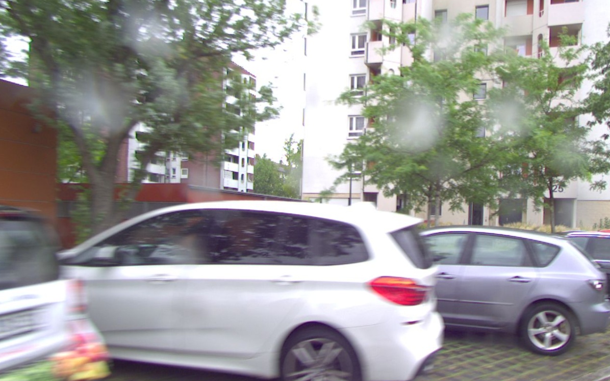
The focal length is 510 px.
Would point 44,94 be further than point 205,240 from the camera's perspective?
Yes

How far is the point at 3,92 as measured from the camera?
10467 mm

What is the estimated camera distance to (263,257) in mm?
4145

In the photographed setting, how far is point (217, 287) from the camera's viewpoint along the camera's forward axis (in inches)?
168

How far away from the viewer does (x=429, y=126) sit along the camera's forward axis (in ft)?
44.1

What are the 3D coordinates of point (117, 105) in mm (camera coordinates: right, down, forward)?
(-3549, -1529, 10122)

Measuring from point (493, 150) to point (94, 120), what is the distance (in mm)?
9792

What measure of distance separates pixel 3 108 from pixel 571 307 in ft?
34.6

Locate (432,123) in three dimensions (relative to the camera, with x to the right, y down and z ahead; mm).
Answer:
(3437, -1745, 13542)

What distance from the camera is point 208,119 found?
10305 millimetres

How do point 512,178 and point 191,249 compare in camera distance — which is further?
point 512,178

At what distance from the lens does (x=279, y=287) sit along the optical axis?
13.4 feet

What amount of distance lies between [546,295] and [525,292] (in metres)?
0.24

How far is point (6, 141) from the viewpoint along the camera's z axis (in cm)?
1048

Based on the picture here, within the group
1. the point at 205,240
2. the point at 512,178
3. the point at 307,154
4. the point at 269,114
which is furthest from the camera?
the point at 307,154

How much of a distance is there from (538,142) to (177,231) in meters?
11.6

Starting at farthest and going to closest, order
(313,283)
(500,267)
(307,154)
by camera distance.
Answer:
1. (307,154)
2. (500,267)
3. (313,283)

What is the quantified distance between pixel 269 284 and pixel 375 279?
87 cm

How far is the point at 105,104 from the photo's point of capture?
10161mm

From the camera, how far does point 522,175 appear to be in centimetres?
1797

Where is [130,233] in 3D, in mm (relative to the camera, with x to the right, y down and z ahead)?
(-1589, 387, 4795)

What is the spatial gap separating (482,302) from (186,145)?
24.0 feet

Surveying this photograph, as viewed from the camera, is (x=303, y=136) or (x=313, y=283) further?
(x=303, y=136)
